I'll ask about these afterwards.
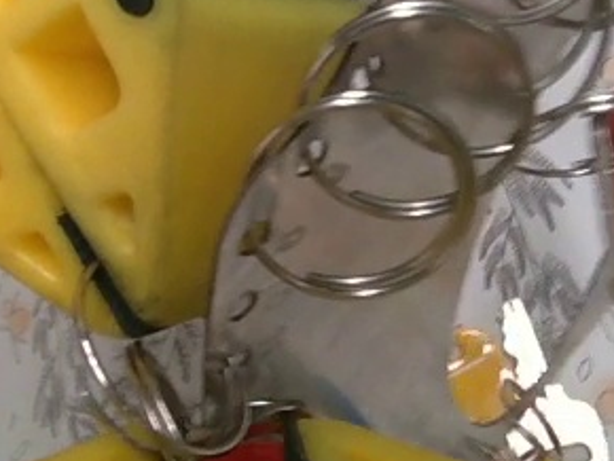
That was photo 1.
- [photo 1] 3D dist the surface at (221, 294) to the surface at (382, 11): 3.5 centimeters
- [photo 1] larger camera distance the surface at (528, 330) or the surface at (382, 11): the surface at (528, 330)
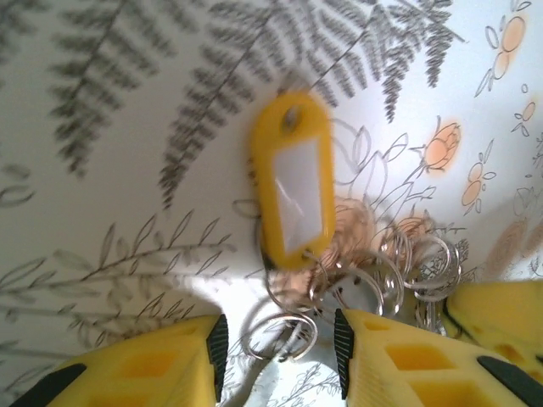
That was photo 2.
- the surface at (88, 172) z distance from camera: 6.0 centimeters
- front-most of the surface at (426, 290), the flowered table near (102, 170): the flowered table near (102, 170)
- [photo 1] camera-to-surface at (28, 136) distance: 7.9 centimeters
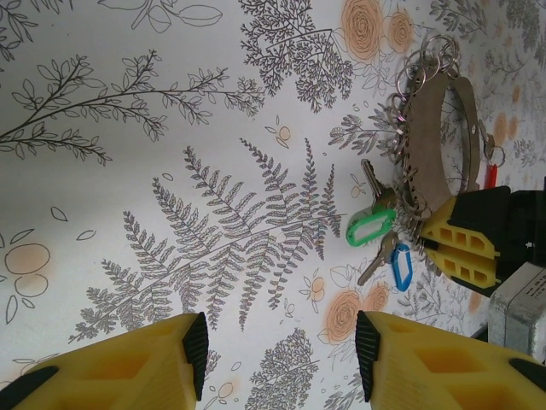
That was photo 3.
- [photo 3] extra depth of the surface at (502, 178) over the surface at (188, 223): 25.0 centimeters
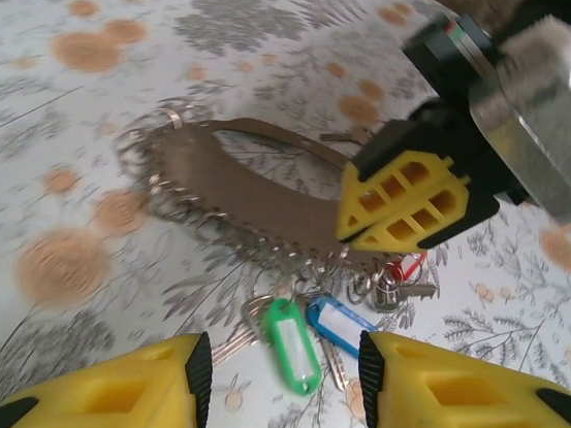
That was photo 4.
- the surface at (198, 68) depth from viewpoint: 31.4 centimeters
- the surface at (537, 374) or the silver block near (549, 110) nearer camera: the silver block near (549, 110)
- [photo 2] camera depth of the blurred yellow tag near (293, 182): 8.5 centimeters
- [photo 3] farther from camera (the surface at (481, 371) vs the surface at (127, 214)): the surface at (127, 214)
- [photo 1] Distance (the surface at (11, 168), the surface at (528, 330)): 20.0 centimeters
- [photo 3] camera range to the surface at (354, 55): 20.4 centimeters
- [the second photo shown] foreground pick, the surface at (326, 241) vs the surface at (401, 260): the surface at (326, 241)
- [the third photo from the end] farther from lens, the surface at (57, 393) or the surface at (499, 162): the surface at (499, 162)
